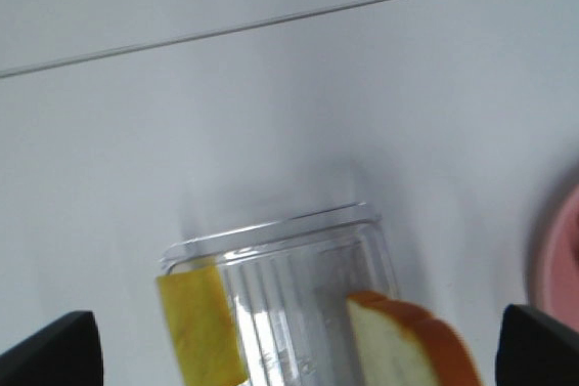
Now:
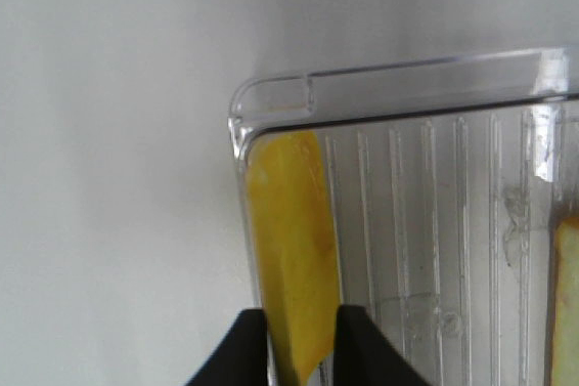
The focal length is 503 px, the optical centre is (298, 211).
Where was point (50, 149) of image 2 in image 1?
[86, 294]
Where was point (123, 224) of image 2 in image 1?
[121, 329]
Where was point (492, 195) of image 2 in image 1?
[311, 289]
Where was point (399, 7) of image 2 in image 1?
[248, 206]
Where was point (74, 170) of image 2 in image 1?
[97, 303]
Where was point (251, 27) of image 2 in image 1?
[180, 223]
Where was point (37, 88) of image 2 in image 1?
[80, 265]
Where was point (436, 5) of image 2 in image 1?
[265, 203]
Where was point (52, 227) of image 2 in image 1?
hidden
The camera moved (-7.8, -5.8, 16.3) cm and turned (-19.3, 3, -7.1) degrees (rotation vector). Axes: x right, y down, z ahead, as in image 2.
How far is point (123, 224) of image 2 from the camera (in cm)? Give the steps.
Same point in image 1: (121, 329)
Lens distortion: small
Corrected for the turn = (121, 329) rotated by (19.3, -3, 7.1) degrees = (91, 134)
Disparity in y = 134 - 224 = -90 px
Pixels from centre = 134 - 211 = -77 px
Depth = (focal length · move down - pixels from centre · move ahead) / disparity = (503 · (-5.8) - (-77) · 16.3) / (-90) = (-2917.4 - (-1255.1)) / (-90) = -1662.3 / (-90) = 18.5 cm
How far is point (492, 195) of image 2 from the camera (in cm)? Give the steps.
Same point in image 1: (311, 289)
Lens distortion: small
Corrected for the turn = (311, 289) rotated by (19.3, -3, 7.1) degrees = (285, 118)
Disparity in x = 285 - 492 = -207 px
Pixels from centre = 285 - 298 = -13 px
Depth = (focal length · move right - pixels from centre · move ahead) / disparity = (503 · (-7.8) - (-13) · 16.3) / (-207) = (-3923.4 - (-211.9)) / (-207) = -3711.5 / (-207) = 17.9 cm
